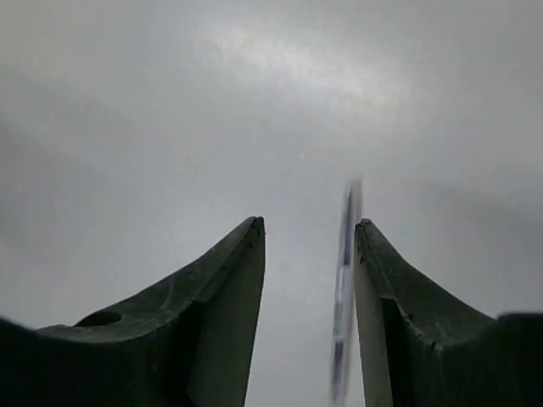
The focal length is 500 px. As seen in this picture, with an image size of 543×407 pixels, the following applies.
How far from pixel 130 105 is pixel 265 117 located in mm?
106

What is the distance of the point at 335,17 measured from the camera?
0.293 m

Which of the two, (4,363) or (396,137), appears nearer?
(4,363)

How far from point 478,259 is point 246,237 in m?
0.201

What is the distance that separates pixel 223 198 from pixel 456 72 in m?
0.170

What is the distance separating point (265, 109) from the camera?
321 millimetres

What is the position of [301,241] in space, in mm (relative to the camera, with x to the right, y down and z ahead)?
(20, 24, 326)

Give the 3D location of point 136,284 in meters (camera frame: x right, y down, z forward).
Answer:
(-0.099, 0.059, 0.386)

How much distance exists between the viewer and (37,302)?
0.430 metres

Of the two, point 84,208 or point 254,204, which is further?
point 84,208

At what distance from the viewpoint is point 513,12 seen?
0.252 metres

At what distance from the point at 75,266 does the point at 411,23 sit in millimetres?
307

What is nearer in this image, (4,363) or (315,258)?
(4,363)

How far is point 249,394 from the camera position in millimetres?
360

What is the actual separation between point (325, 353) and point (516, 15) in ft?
0.775

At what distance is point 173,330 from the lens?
0.240 ft

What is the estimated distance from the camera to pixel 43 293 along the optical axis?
0.425 metres

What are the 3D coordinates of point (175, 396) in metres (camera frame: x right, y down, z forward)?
(-0.013, 0.027, 0.073)

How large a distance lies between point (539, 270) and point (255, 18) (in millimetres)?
230

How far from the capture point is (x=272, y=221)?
33.2cm

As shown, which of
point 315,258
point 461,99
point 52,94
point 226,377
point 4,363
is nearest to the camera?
point 4,363

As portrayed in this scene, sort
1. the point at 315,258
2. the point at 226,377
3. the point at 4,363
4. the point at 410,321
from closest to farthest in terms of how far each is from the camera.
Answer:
the point at 4,363 → the point at 410,321 → the point at 226,377 → the point at 315,258

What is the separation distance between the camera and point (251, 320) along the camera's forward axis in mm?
137
